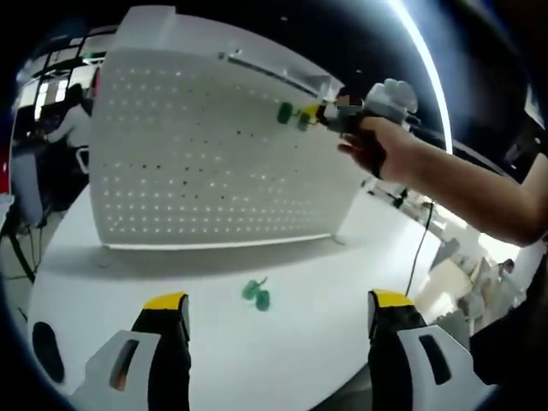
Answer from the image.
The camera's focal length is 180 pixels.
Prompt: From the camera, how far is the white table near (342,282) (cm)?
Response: 42

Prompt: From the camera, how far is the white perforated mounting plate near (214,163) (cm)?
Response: 30

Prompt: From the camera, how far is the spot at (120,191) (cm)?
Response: 23

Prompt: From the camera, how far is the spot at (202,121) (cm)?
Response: 25

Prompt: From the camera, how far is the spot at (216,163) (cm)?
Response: 31

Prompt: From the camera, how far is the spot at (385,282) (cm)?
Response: 46

